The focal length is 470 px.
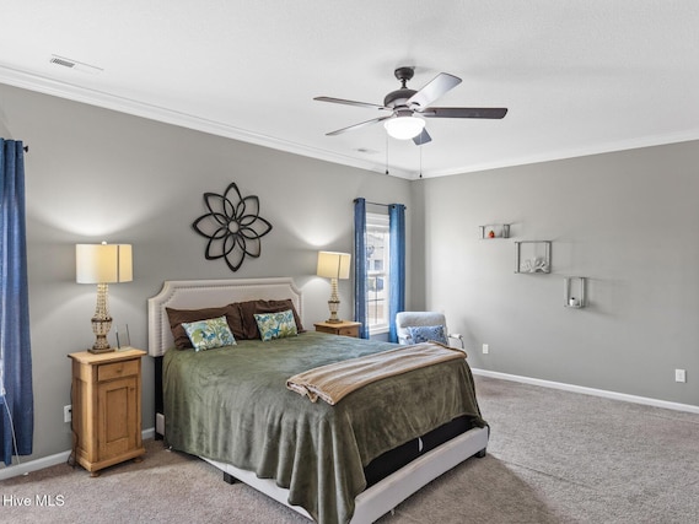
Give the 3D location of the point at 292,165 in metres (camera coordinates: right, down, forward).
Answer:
(-0.62, -1.07, 5.19)

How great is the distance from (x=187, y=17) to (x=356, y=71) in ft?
3.75

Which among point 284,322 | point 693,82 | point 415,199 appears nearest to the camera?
point 693,82

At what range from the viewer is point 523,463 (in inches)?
137

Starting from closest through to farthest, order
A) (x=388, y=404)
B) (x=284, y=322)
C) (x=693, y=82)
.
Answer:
(x=388, y=404)
(x=693, y=82)
(x=284, y=322)

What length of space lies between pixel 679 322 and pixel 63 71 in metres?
5.78

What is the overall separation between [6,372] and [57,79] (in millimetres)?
2043

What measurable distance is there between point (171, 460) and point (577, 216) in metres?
4.75

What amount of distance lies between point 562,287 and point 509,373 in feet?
4.15

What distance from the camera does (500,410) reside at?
4.68 metres

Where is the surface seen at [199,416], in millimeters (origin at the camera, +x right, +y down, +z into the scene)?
(-1043, 1076, 3269)

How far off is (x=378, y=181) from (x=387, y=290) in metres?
1.50

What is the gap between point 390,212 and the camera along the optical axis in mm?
6445

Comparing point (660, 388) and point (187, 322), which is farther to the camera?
point (660, 388)

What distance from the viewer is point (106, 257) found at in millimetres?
3268

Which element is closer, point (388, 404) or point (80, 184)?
point (388, 404)

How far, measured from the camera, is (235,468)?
2.99m

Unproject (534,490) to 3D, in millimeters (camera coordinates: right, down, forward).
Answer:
(1202, 1481, 3061)

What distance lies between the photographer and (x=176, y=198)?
4.14m

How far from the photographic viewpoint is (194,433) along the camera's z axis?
331 centimetres

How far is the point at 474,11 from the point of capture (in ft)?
7.97

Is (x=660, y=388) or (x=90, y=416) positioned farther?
(x=660, y=388)

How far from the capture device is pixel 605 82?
339 cm
